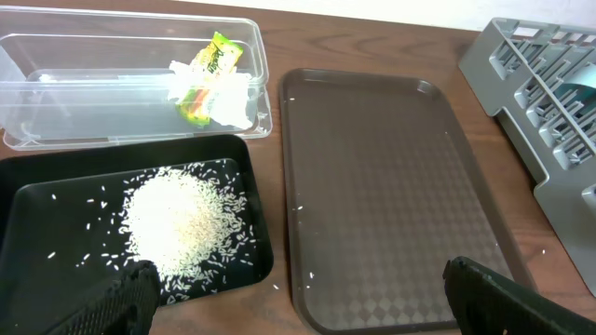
Operator: Say the move that gets the fingers lined up with the black tray near (44,287). (Unit: cm) No need to be exact.
Robot: Left by 25 cm, then down by 16 cm
Operator: If the gripper moves 7 cm in the direction it points, is it still short of the black tray near (44,287), or not? (yes/no)
Robot: Yes
